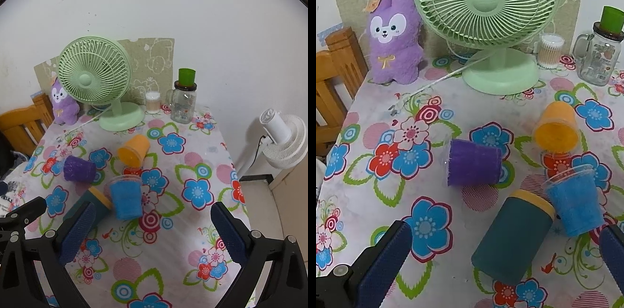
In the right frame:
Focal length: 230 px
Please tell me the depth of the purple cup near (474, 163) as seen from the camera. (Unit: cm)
29.8 cm
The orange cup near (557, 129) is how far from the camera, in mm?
338 mm
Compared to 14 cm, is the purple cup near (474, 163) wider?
no
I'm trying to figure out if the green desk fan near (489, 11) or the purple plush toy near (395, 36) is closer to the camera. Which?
the green desk fan
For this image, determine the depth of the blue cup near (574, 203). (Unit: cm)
27.8 cm
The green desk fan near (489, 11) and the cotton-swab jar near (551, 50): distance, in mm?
251 mm
